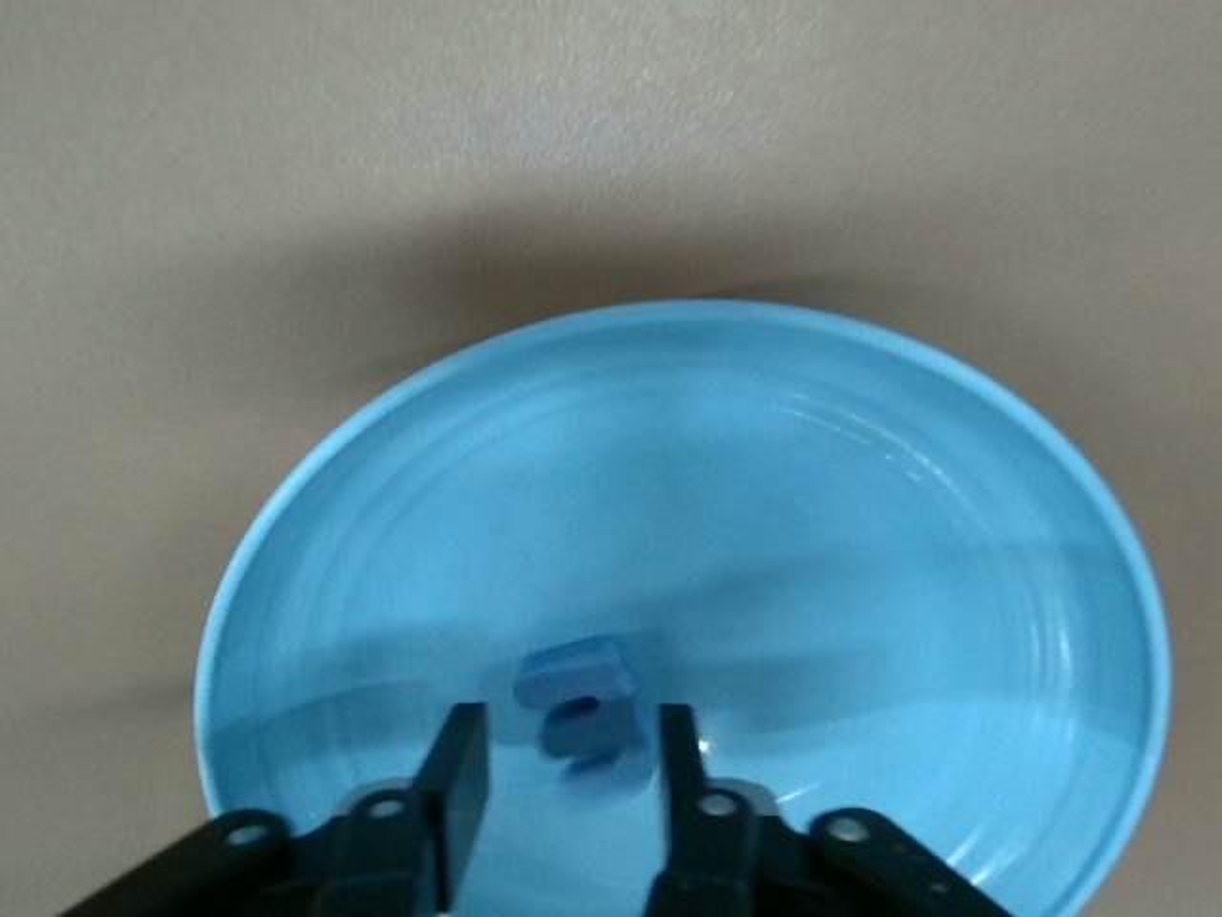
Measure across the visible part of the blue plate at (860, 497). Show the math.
Actual size ≈ 17.7 cm
Opposite edges: (212, 609), (1159, 609)
Size in pixels = 1159 − 212 = 947 px
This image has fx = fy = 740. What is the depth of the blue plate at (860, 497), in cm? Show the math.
Distance = focal length × actual size / size in pixels = 740 × 17.7 / 947 = 13.8 cm
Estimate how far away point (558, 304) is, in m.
0.14
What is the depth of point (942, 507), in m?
0.14
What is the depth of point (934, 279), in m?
0.14
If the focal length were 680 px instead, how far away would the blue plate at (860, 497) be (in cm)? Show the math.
Distance = focal length × actual size / size in pixels = 680 × 17.7 / 947 = 12.7 cm
